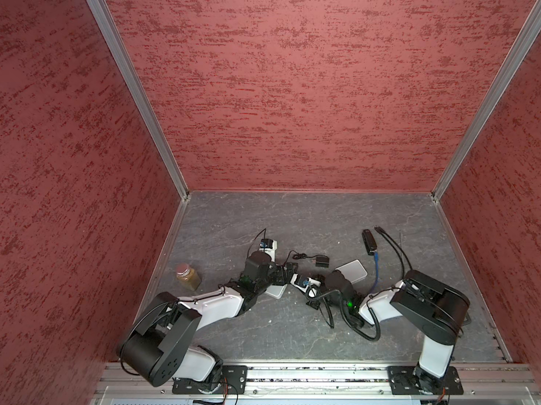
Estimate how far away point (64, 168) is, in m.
0.632
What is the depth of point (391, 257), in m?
1.017
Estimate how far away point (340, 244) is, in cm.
106.1
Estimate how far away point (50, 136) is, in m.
0.599
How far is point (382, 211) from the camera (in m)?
1.184
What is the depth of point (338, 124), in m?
0.997
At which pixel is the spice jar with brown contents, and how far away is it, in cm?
(190, 276), 87.0 cm
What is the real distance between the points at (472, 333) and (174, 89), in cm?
127.1
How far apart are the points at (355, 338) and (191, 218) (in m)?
0.808
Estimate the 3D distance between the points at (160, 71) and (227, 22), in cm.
28.0
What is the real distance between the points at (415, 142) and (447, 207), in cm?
36.3
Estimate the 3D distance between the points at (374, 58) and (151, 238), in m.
1.007
